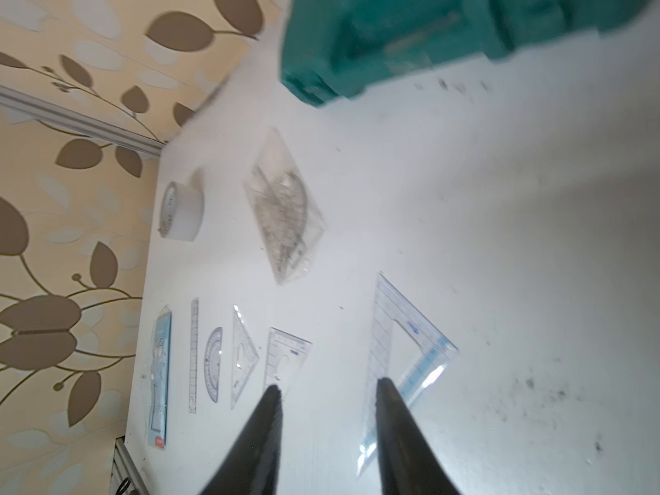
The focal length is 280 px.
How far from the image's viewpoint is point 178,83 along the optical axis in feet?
1.789

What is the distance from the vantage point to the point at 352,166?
0.819ft

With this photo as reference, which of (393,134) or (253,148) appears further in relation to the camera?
(253,148)

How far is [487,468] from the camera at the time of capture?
158mm

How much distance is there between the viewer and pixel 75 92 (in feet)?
1.923

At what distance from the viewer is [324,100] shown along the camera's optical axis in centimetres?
26.6

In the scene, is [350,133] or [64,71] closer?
[350,133]

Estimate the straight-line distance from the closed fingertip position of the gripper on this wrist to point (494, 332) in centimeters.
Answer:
11.7

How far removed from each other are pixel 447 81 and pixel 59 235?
87.3cm

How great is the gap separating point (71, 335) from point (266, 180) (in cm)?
68.4

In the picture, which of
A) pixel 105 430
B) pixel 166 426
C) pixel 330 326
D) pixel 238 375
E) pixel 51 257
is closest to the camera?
pixel 330 326

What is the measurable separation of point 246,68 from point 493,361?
47.0cm

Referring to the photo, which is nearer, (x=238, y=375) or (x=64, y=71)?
(x=238, y=375)

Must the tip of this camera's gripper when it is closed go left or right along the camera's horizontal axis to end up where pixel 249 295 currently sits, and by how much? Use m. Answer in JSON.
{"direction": "left", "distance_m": 0.097}

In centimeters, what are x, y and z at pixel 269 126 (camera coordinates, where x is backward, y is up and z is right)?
(-35.2, 14.5, -7.7)

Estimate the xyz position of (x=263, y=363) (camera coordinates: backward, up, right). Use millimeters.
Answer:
(-303, -118, -72)

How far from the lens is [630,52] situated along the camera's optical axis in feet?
0.449

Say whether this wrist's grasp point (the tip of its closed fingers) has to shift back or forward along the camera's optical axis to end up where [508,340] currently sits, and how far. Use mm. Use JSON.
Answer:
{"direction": "forward", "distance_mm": 62}

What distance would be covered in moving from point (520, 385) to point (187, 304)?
0.478 meters

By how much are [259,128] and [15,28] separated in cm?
47.5

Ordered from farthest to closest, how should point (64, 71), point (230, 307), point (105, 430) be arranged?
point (105, 430) → point (64, 71) → point (230, 307)

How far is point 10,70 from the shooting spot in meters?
0.533

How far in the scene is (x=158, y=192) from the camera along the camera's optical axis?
2.473ft

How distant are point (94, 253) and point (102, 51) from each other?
0.452 meters

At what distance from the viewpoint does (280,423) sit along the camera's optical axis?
0.097m

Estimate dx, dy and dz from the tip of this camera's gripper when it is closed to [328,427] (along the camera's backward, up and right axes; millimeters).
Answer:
(-139, -92, 1)

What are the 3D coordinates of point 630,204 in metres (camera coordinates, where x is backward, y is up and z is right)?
(-0.132, 0.019, 0.139)
